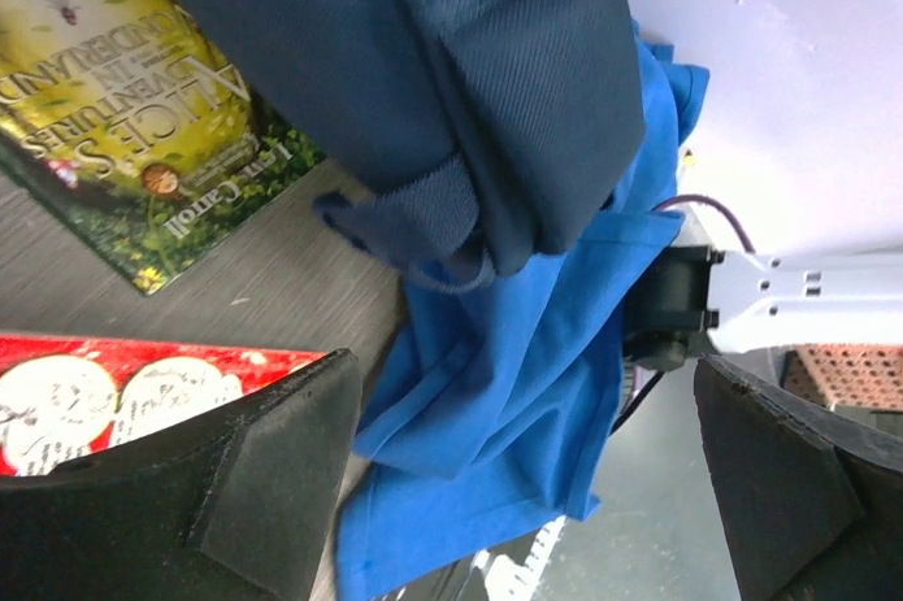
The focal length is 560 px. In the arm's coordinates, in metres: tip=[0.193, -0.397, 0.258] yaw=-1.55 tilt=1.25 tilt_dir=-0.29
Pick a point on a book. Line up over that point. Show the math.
Book: at (127, 148)
Going straight down, the gripper lands at: (252, 399)
Gap right in the image ≈ -0.078 m
Gap up in the image ≈ 0.121 m
Image right, in the arm's axes = (cos(yaw), sin(yaw)) = (cos(-1.55), sin(-1.55)) = (0.021, -1.000)
Image up, in the arm's axes = (-sin(yaw), cos(yaw)) = (1.000, 0.021)
Move = gap right * image right + gap up * image up = -0.078 * (0.021, -1.000) + 0.121 * (1.000, 0.021) = (0.119, 0.081) m
New position = tip + move = (0.193, -0.397) + (0.119, 0.081) = (0.312, -0.316) m
Length of the move = sqrt(0.119^2 + 0.081^2) = 0.144 m
Lined up already (within 0.02 m)? 0.144 >= 0.02, so no
